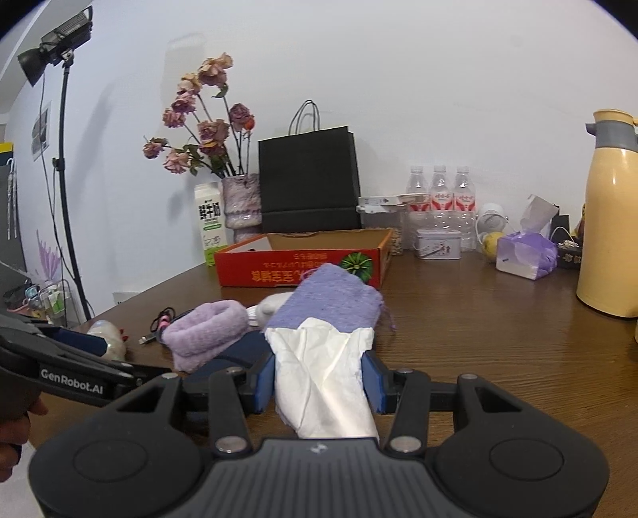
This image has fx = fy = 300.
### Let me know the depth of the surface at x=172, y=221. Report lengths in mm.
983 millimetres.

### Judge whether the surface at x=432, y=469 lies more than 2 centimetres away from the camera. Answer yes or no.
Yes.

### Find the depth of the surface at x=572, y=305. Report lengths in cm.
33.2 centimetres.

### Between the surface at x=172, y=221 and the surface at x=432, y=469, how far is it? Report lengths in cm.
112.8 centimetres.

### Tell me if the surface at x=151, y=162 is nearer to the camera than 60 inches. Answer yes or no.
Yes.

